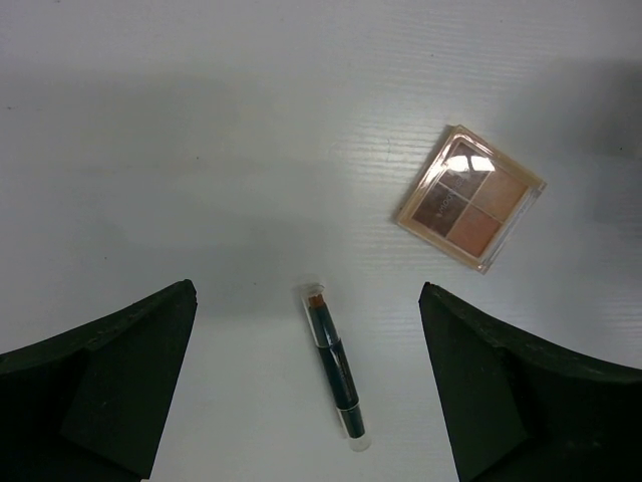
### To center the gripper on the brown four-pan palette, go left or right?
right

### How far into the scene is the brown four-pan palette, counting from the camera? A rough figure will do.
approx. 0.24 m

